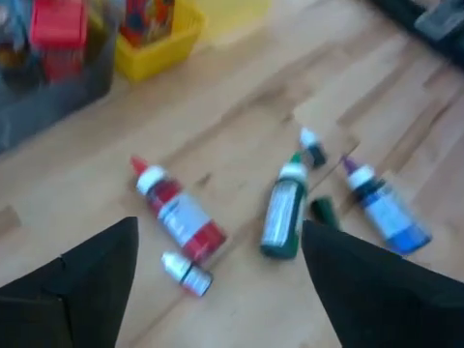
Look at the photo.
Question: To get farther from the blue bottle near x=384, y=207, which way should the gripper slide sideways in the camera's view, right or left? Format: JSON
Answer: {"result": "left"}

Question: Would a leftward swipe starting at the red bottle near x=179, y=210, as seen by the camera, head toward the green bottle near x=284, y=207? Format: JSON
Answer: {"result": "no"}

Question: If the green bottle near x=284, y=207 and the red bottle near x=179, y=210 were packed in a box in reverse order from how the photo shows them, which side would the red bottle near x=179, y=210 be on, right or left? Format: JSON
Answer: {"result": "right"}

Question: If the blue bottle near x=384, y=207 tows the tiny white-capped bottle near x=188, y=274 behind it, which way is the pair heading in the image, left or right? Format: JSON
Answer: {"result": "right"}

